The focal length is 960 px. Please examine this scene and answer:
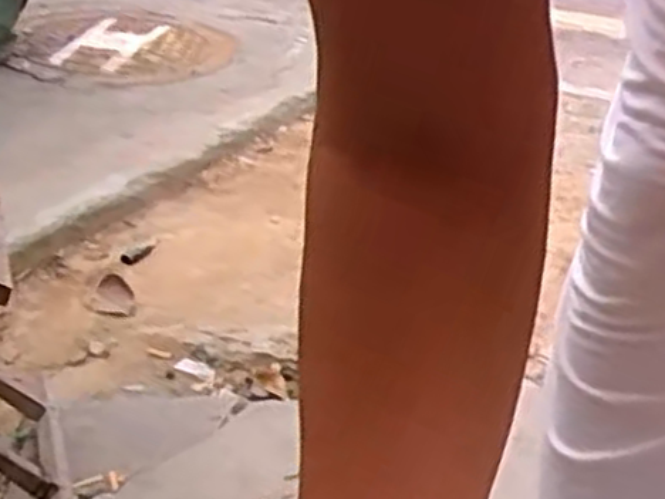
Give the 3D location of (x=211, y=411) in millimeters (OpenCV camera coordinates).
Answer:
(-154, 204, 1211)

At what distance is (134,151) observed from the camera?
2.06 metres

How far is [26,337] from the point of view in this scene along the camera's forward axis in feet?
4.51

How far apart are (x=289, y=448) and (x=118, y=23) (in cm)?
184.9

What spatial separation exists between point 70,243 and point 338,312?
1315 millimetres

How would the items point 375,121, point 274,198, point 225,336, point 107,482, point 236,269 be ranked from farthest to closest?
point 274,198 → point 236,269 → point 225,336 → point 107,482 → point 375,121

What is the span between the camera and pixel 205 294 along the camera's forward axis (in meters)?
1.47

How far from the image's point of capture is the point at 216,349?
4.477 ft

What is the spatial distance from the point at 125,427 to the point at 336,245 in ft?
2.90

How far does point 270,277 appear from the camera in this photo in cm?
146.3

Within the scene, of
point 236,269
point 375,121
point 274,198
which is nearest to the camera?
point 375,121

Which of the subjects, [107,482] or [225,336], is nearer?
[107,482]

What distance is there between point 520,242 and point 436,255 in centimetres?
3.6

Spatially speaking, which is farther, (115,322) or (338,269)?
(115,322)

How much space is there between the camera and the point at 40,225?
5.178ft

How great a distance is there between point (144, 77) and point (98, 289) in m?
1.00

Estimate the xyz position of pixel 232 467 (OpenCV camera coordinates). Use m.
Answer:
(-0.115, 0.248, 1.102)

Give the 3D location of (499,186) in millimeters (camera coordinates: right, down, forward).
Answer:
(58, -22, 342)

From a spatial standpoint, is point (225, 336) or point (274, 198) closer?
point (225, 336)

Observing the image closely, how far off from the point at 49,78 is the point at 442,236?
81.53 inches

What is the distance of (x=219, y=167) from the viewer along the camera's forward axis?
1.94 m

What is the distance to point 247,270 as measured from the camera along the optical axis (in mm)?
1517

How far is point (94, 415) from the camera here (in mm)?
1171
